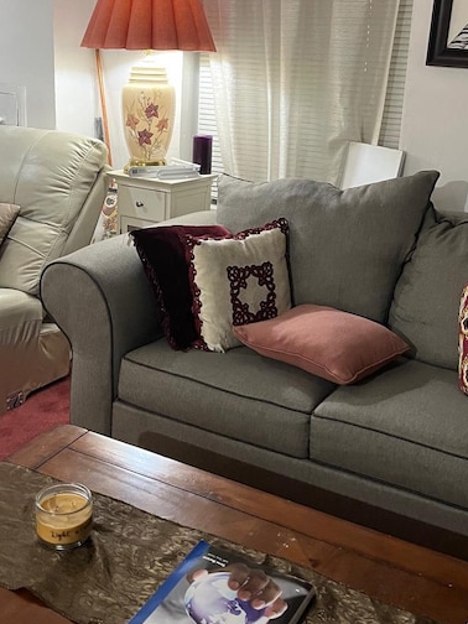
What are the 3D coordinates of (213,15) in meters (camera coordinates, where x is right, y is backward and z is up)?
(-0.09, -3.47, 1.34)

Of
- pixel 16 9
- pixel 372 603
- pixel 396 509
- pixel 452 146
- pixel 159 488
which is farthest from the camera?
pixel 16 9

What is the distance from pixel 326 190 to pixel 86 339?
37.8 inches

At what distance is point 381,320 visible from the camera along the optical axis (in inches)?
101

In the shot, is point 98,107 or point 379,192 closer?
point 379,192

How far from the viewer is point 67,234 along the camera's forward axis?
9.81ft

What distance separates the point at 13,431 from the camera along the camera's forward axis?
280 centimetres

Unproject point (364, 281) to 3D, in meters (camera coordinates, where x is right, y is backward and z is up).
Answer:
(0.42, -2.55, 0.10)

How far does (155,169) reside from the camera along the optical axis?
10.9 feet

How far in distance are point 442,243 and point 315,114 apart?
1.07 m

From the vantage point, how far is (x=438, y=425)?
81.1 inches

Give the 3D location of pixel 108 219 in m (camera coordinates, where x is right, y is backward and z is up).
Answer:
(-0.58, -3.56, 0.43)

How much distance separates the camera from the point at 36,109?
367cm

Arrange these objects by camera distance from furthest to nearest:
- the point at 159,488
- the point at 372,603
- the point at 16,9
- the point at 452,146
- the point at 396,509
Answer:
the point at 16,9
the point at 452,146
the point at 396,509
the point at 159,488
the point at 372,603

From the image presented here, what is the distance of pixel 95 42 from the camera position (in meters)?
3.20

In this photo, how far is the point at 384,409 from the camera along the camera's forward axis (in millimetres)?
2128

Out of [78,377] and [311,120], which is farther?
[311,120]

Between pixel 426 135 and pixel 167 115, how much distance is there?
3.56ft

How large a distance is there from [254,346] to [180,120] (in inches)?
66.6

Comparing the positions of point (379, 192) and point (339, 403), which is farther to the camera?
point (379, 192)

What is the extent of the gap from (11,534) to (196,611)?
415 mm

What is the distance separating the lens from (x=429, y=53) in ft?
9.53

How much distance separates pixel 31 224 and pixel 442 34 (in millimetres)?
1697
